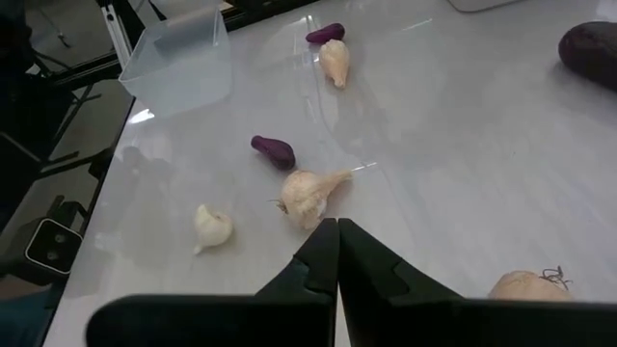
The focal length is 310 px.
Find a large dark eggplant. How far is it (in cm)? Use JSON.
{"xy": [588, 44], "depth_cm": 26.6}
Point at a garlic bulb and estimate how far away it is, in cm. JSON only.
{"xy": [213, 223], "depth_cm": 24.8}
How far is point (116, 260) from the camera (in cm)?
28.4
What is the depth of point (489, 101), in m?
0.295
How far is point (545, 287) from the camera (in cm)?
15.3
